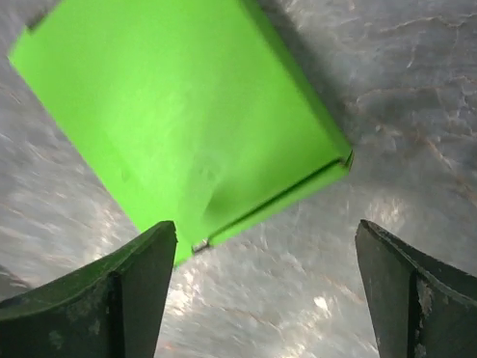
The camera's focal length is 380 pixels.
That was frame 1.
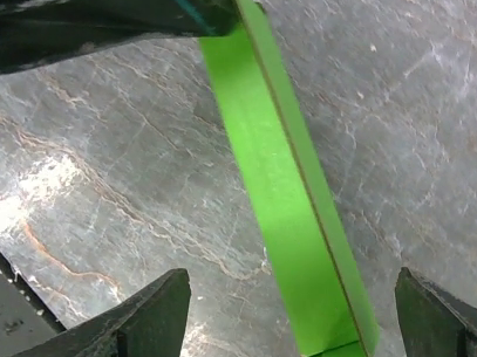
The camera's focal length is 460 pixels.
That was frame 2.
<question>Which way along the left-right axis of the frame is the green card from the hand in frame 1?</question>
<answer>left</answer>
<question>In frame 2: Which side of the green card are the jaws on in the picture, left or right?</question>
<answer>left</answer>
